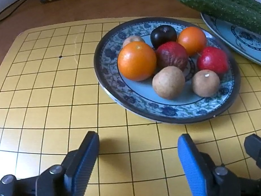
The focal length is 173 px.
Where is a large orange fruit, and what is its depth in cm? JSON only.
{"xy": [136, 60], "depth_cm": 13.3}
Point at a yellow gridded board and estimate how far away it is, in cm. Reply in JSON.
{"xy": [45, 97], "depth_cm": 14.5}
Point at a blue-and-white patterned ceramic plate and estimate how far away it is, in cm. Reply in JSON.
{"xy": [225, 97], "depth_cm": 13.9}
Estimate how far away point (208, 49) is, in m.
0.15
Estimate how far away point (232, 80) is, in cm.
15.0
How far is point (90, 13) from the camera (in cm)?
25.0
